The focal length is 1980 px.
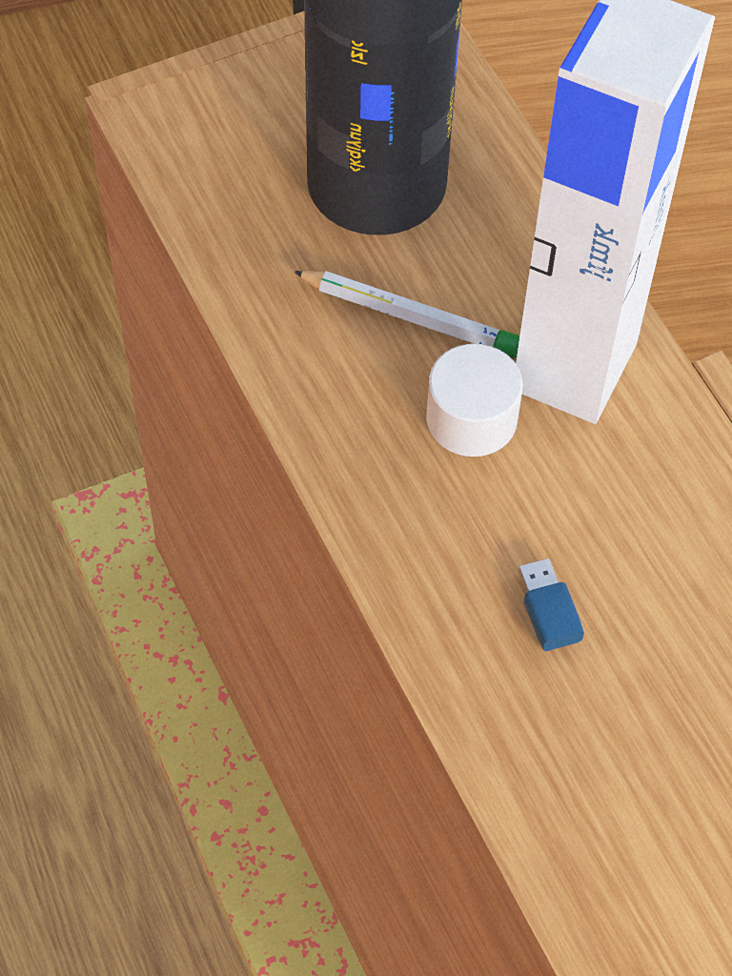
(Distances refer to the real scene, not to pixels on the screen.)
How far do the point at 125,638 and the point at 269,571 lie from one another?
32.5cm

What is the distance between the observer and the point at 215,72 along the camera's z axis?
874mm

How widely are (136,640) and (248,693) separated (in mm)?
121

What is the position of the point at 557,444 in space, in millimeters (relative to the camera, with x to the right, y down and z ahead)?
(75, -17, 781)

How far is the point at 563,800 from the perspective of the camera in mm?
707

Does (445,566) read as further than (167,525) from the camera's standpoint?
No

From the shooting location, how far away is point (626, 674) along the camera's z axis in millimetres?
732

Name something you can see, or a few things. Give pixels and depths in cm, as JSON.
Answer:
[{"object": "cylinder", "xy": [474, 399], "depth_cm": 75.8}, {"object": "pencil", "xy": [412, 311], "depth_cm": 80.1}]

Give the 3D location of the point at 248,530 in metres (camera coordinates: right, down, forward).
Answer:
(-0.054, 0.019, 0.901)

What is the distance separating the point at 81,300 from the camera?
2.461m

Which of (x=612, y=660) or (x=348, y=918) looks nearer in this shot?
(x=612, y=660)

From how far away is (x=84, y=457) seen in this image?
234.9 centimetres

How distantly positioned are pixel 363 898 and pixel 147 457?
28.0 centimetres

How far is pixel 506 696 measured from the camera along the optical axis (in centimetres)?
72.7

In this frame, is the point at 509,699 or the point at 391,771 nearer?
the point at 509,699

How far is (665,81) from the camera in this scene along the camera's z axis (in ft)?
2.052

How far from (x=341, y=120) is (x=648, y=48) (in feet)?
0.568

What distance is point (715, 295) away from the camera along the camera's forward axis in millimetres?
1171
